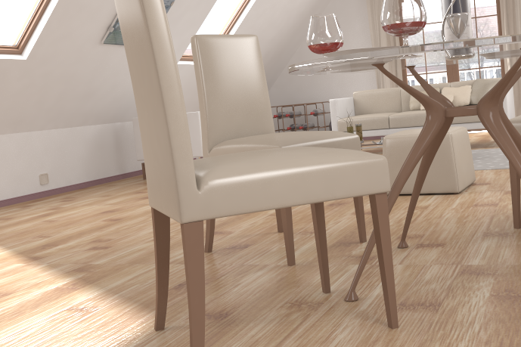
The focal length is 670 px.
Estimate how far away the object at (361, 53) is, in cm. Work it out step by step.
Endpoints: (324, 56), (410, 50)
Real size ≈ 27.5 cm
Size in pixels = √((410 - 324)² + (56 - 50)²) = 86 px
Depth = focal length × real size / size in pixels = 670 × 27.5 / 86 = 214.2 cm
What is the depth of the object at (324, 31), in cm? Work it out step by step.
Endpoints: (324, 14), (324, 53)
Real size ≈ 14.2 cm
Size in pixels = 53 - 14 = 39 px
Depth = focal length × real size / size in pixels = 670 × 14.2 / 39 = 243.9 cm
